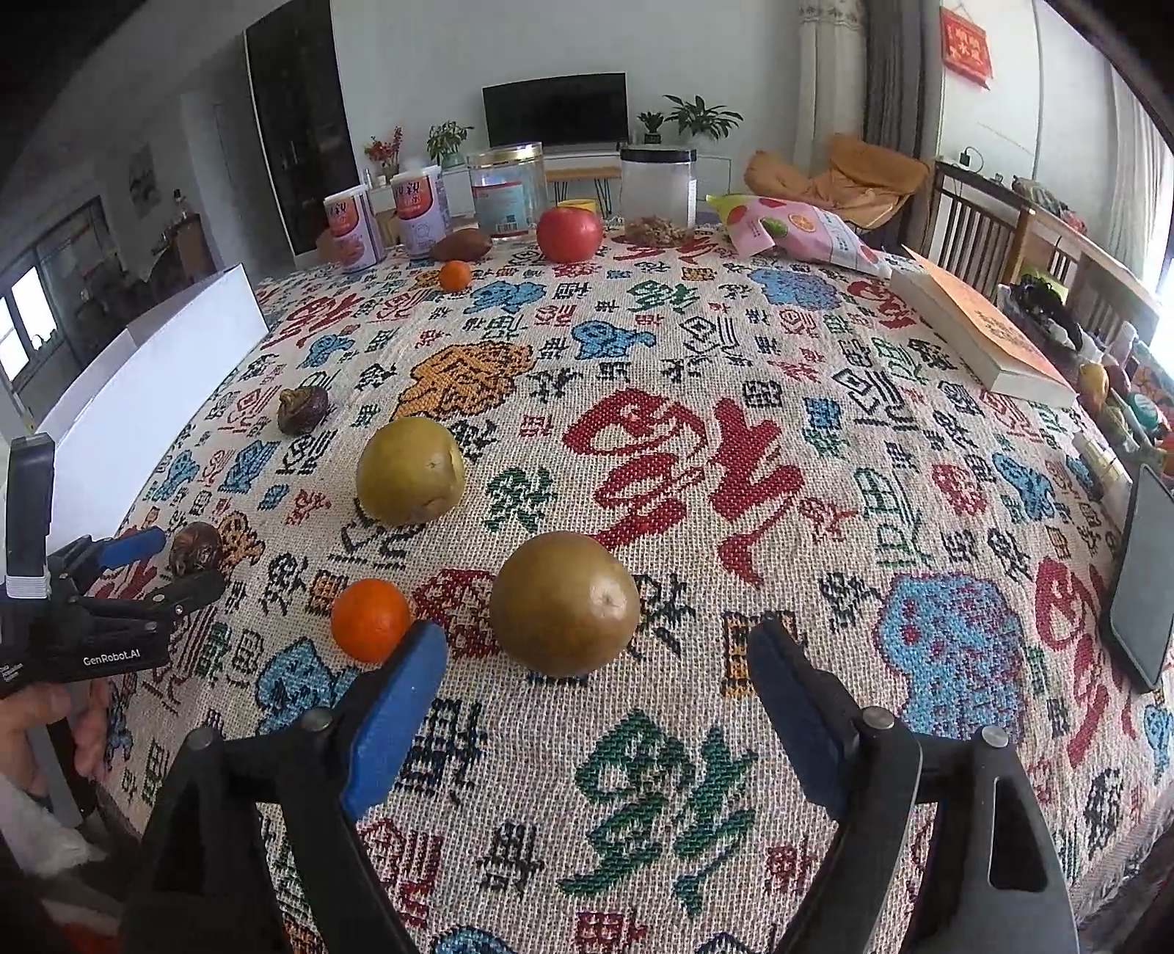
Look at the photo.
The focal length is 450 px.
1. distance from the larger yellow-green fruit at pixel (409, 470) to the round brown-green fruit at pixel (566, 613)? A rough figure will do.
93 millimeters
2. Determine whether the round brown-green fruit at pixel (566, 613) is narrower than 20 millimeters.
No
3. Give the depth of the sweet potato relative to the camera. A rough figure will do.
424 millimeters
4. Range to the larger yellow-green fruit at pixel (409, 470)? A rough figure will do.
173 millimeters
5. What distance is there between the sweet potato at pixel (461, 244) and the red fruit at pixel (569, 233)? A rough figure will do.
133 millimeters
